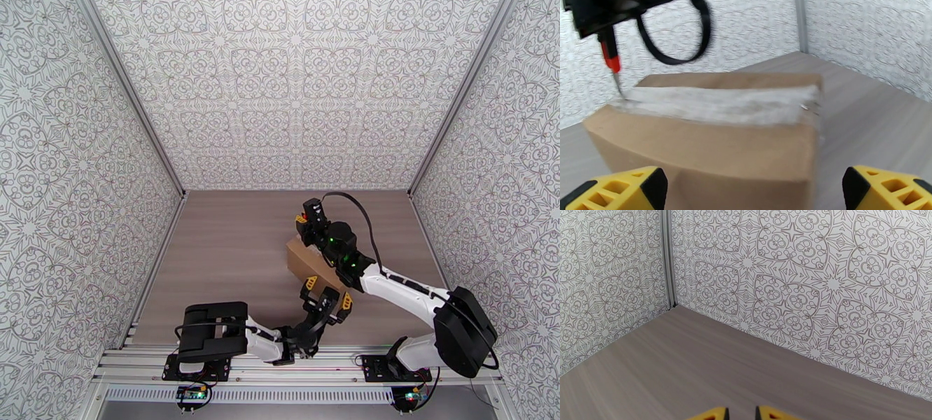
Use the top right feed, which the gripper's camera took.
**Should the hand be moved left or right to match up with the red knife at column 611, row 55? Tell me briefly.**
I'd say left.

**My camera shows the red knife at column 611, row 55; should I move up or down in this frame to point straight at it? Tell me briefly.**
Nudge it up.

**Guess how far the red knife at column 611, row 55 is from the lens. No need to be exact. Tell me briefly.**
It's about 7 inches away.

